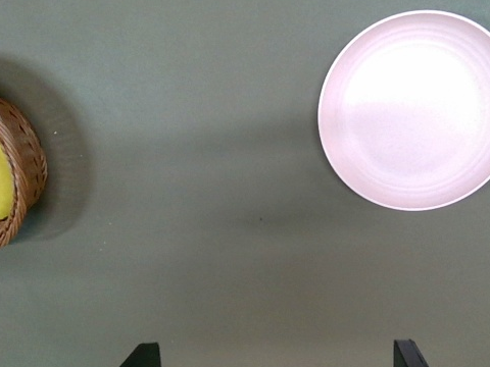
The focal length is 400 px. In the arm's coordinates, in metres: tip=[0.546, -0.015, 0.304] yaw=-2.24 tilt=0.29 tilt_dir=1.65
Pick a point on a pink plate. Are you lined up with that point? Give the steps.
Pink plate: at (420, 101)
Spot straight below the gripper: (345, 180)
Error right in the picture: about 0.074 m
Error up in the picture: about 0.083 m
Picture right, in the arm's axes = (cos(yaw), sin(yaw)) = (cos(-2.24), sin(-2.24)) = (-0.620, -0.784)
Picture up, in the arm's axes = (-sin(yaw), cos(yaw)) = (0.784, -0.620)
Move = error right * picture right + error up * picture up = 0.074 * (-0.620, -0.784) + 0.083 * (0.784, -0.620) = (0.019, -0.109) m
Target = tip + move = (0.546, -0.015) + (0.019, -0.109) = (0.565, -0.124) m
Length of the move = sqrt(0.019^2 + (-0.109)^2) = 0.111 m
Lined up (within 0.02 m)? 0.111 >= 0.02, so no
